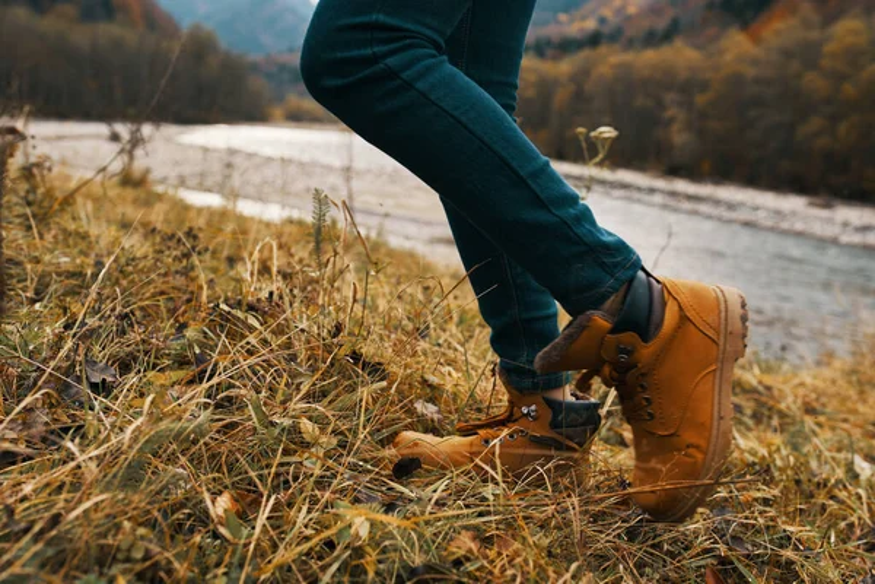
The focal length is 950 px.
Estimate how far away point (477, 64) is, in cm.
104.7
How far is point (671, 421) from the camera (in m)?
1.023
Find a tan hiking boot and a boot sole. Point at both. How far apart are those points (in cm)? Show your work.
Tan hiking boot: pixel (664, 383), depth ≈ 101.8 cm
Boot sole: pixel (722, 397), depth ≈ 101.5 cm
Difference across the image ≈ 6.4 cm
Depth difference = 101.8 − 101.5 = 0.3 cm
Distance = √(difference across the image² + depth difference²) = √(6.4² + 0.3²) = 6.4 cm
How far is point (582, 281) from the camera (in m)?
0.963
